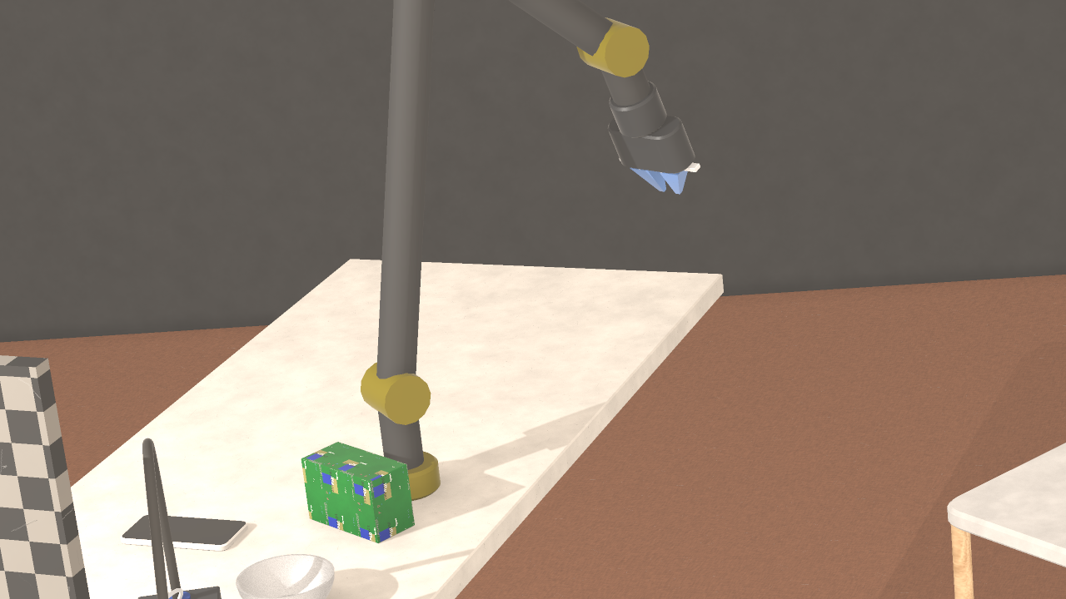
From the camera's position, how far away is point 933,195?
247.84 inches

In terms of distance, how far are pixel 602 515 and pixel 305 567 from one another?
2255 mm

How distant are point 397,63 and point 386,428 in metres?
0.438

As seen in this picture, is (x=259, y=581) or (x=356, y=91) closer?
(x=259, y=581)

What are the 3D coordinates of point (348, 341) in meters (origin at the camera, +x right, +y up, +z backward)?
(-0.253, -0.058, -3.906)

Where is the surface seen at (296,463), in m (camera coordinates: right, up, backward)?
(-0.292, -0.203, -3.528)

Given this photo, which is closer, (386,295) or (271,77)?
(386,295)

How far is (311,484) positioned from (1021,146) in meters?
3.233

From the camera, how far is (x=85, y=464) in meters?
5.888

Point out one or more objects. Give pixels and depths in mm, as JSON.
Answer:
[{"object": "phone", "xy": [190, 532], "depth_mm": 3347}]

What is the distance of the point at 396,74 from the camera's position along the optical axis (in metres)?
3.258

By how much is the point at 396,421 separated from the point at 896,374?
2.704 metres

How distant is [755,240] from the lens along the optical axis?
637.1 centimetres

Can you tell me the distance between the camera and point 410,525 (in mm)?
3317

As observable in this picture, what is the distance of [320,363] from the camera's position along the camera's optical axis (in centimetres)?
383.8

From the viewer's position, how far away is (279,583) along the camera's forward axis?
3178mm

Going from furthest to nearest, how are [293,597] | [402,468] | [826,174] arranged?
[826,174]
[402,468]
[293,597]

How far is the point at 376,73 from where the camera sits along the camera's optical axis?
6.310 metres
